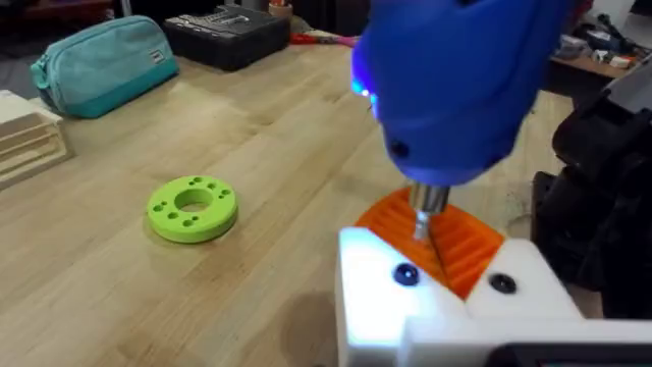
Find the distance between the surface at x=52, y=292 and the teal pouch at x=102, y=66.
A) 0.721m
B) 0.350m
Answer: B) 0.350m
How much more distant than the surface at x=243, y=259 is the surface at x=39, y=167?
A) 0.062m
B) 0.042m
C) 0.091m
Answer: A) 0.062m
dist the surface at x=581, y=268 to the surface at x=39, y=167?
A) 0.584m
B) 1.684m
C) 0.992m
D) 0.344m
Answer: A) 0.584m
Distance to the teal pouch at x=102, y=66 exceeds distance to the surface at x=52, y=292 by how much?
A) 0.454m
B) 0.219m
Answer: B) 0.219m
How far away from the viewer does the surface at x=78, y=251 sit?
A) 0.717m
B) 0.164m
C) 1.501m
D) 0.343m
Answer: D) 0.343m
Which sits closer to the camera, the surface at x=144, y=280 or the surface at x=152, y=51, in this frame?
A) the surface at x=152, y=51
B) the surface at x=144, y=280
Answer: B) the surface at x=144, y=280
